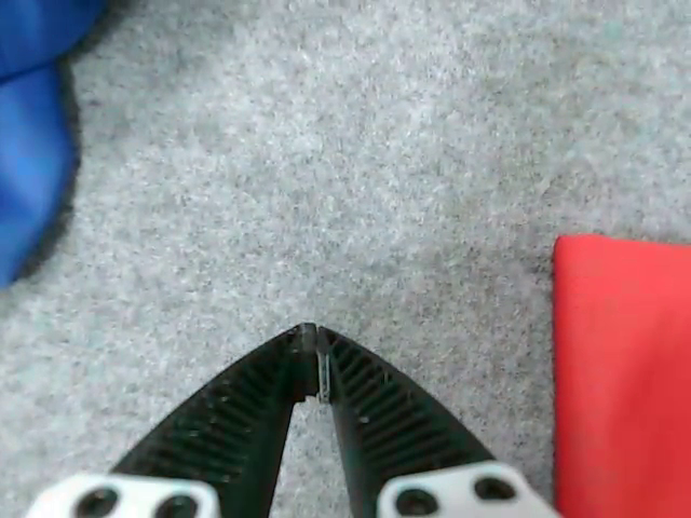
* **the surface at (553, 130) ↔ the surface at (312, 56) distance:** 3 inches.
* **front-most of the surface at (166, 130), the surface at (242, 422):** The surface at (242, 422).
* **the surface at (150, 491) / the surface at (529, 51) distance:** 6 inches.
